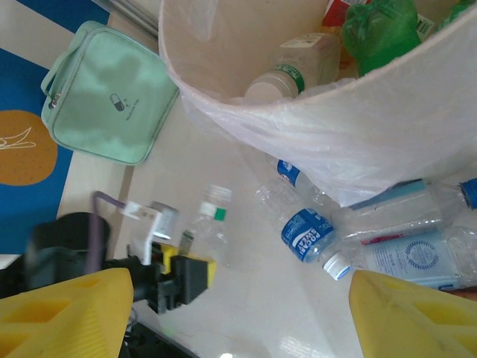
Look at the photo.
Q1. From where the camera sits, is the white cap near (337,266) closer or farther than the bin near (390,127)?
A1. Farther.

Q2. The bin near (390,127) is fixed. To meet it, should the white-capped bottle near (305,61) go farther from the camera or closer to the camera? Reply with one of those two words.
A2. Closer.

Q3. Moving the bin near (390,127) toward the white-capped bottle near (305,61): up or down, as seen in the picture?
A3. Up.

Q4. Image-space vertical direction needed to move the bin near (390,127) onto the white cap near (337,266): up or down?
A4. Down.

